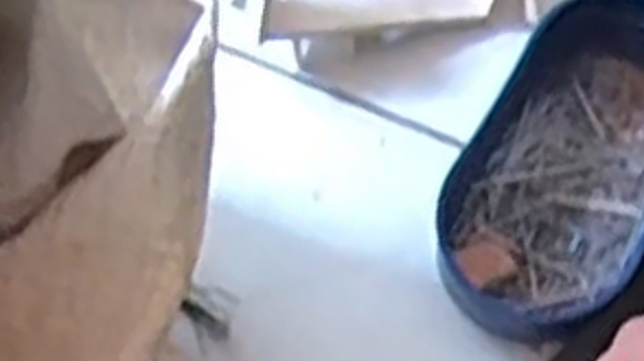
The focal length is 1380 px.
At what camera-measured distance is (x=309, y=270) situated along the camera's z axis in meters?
0.580

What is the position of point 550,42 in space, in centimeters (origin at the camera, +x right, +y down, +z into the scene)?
(9.7, -5.9, 57.9)

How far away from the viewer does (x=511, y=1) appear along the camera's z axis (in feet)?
2.088

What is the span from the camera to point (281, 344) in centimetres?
56.7

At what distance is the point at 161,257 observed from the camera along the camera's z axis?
0.421 metres

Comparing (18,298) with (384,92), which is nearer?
(18,298)

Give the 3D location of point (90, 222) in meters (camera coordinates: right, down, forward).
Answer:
(-0.070, 0.013, 0.423)

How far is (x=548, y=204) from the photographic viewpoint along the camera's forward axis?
581 mm

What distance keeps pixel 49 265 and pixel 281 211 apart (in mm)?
172

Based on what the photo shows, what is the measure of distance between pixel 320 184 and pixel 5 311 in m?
0.183

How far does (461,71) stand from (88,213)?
24.2 cm

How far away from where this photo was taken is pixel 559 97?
60.8cm

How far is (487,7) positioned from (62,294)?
263 millimetres

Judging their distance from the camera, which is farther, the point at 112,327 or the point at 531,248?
the point at 531,248

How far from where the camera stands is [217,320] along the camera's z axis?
22.33 inches

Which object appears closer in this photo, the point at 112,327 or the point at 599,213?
the point at 112,327

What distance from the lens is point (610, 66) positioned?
24.22 inches

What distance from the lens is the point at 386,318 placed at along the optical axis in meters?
0.573

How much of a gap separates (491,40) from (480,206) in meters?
0.087

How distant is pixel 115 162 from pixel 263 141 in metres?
0.189

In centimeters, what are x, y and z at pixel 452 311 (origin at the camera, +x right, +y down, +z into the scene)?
(5.4, 5.5, 57.1)
